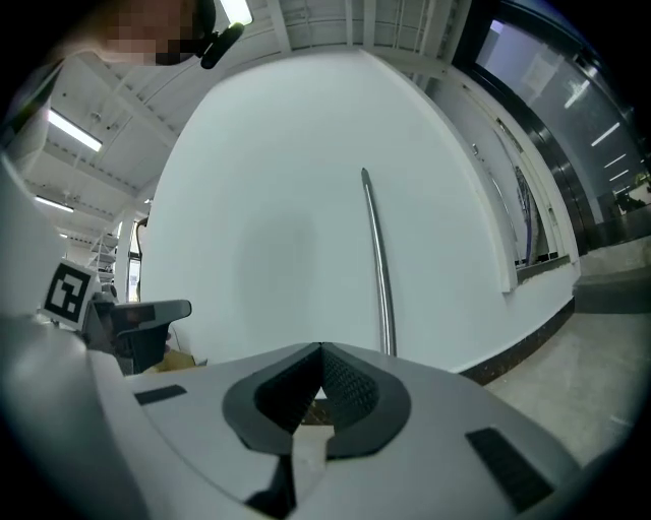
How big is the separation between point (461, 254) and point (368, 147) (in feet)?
1.46

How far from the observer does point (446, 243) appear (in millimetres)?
369

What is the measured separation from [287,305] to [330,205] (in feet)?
0.98

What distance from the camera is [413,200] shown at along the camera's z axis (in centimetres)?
38.9

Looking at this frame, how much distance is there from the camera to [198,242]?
0.45m

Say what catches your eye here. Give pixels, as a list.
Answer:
- broom (378,265)

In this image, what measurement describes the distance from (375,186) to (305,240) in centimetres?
25.6

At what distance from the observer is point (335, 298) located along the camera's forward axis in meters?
0.40

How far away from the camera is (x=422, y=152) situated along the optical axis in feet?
1.35

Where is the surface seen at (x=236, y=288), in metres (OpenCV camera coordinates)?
(-0.267, 0.081, 0.424)

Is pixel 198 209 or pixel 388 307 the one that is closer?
pixel 388 307

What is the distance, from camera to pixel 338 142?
0.44m

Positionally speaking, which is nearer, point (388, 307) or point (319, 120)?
point (388, 307)

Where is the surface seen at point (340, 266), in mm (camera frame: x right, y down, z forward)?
(41, 11, 402)

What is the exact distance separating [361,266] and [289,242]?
209 millimetres

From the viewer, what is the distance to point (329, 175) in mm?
425

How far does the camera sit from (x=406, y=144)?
42.1 cm
